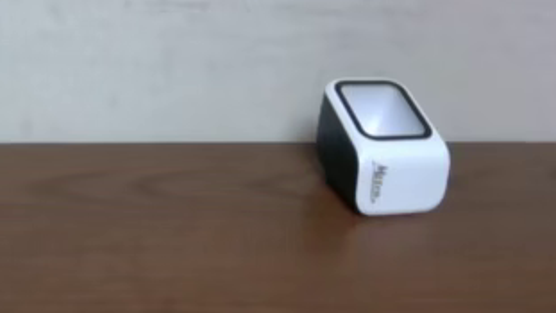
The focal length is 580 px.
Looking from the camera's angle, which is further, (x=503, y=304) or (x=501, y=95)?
(x=501, y=95)

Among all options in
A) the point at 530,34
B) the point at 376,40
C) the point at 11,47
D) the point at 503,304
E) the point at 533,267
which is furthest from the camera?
the point at 530,34

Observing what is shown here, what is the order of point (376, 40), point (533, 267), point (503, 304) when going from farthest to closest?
point (376, 40), point (533, 267), point (503, 304)

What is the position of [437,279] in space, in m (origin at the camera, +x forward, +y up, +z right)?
(0.450, -0.093, 0.117)

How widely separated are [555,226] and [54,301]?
1.428 ft

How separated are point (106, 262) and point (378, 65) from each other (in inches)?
14.78

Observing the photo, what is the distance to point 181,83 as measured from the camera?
603mm

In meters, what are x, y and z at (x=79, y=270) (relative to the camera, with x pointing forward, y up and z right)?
(0.399, -0.082, -0.144)

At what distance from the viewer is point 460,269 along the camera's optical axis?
47.0 cm

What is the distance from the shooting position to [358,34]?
2.083ft

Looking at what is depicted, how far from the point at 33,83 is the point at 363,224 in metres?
0.347

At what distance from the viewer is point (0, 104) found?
0.560 meters

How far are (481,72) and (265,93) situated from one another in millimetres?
243

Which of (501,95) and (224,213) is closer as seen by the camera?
(224,213)

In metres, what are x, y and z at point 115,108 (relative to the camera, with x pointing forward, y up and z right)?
(0.594, 0.050, -0.170)

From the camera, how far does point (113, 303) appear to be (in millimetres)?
372

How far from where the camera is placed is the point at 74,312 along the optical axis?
1.176ft

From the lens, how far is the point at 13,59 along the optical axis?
54.7cm

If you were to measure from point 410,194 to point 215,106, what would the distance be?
22.1 centimetres

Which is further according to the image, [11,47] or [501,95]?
[501,95]

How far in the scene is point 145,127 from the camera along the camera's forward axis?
611mm

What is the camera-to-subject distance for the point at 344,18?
62.4 cm

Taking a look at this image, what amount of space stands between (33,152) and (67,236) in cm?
16.8
